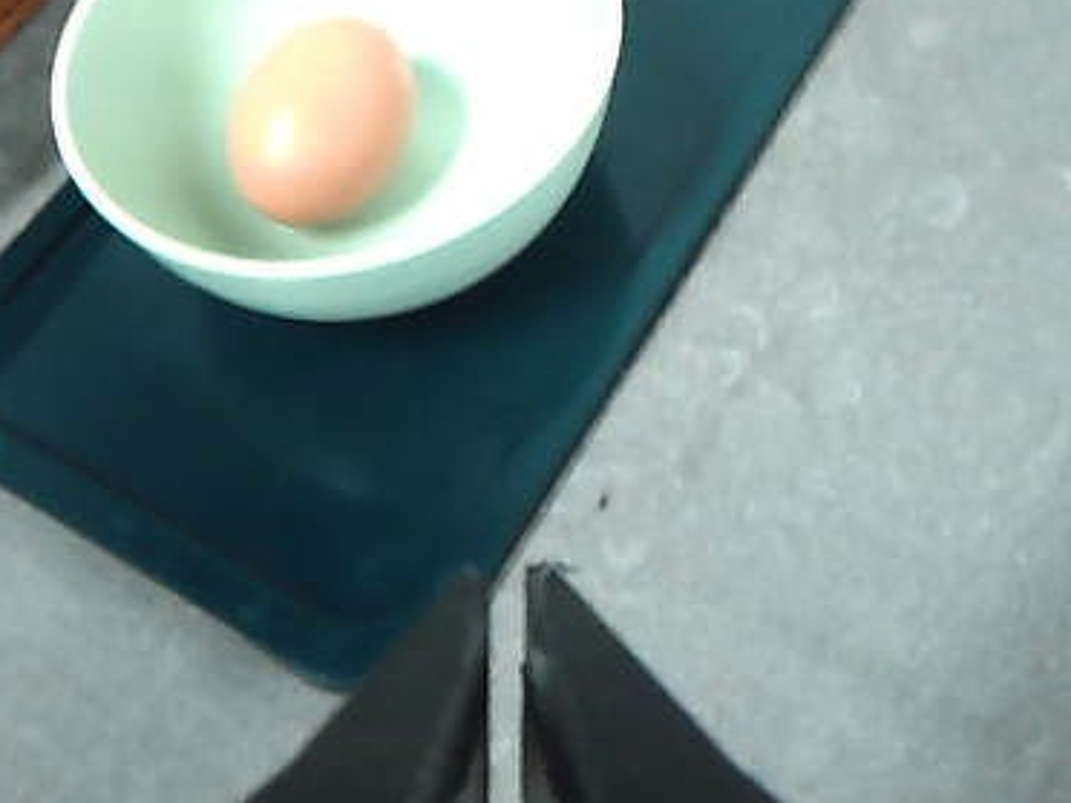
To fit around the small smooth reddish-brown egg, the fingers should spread 5.5 cm.
